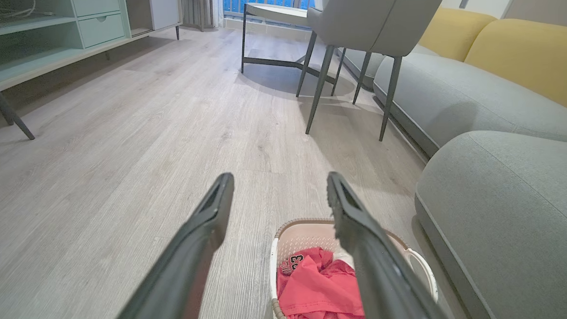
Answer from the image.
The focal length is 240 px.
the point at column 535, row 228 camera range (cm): 39.5
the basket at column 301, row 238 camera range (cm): 55.2
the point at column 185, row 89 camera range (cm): 138.4
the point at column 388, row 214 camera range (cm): 78.6
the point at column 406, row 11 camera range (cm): 83.5
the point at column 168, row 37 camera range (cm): 233.6
